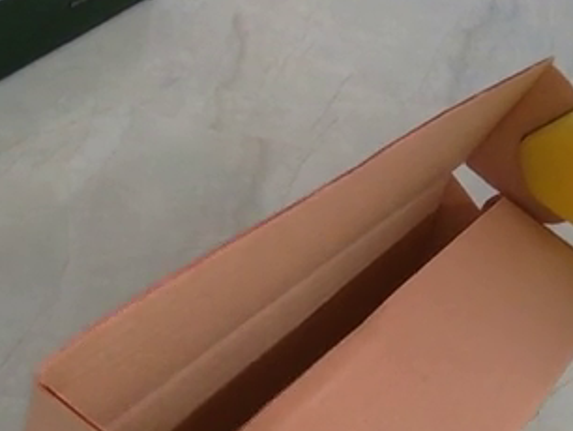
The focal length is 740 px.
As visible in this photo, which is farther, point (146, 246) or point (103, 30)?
point (103, 30)

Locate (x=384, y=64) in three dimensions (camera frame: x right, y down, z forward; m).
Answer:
(0.054, -0.082, 0.415)

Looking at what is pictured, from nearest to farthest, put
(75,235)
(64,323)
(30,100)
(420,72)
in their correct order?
(64,323) < (75,235) < (30,100) < (420,72)

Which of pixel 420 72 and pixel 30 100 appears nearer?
pixel 30 100

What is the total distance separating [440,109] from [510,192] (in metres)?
0.211

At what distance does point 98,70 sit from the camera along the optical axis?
1.134ft

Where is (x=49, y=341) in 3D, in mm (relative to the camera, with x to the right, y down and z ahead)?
(-80, 43, 246)

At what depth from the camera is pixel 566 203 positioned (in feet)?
0.582

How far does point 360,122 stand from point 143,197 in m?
0.126

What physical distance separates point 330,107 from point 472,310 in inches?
8.69

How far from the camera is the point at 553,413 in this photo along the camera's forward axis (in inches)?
11.19

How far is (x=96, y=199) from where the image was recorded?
294 millimetres

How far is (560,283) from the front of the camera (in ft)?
0.604

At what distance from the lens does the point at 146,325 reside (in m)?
0.110

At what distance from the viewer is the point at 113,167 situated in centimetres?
30.8

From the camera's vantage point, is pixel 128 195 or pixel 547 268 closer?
pixel 547 268

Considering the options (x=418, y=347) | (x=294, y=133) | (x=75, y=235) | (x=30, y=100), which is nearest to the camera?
(x=418, y=347)

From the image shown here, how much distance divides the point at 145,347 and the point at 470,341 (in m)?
0.080

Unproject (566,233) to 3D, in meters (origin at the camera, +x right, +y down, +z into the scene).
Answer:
(0.137, 0.009, 0.361)

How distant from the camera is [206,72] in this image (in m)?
0.367

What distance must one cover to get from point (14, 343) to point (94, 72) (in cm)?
14.8

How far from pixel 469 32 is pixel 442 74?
0.056 metres

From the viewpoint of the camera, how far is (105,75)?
0.345 metres
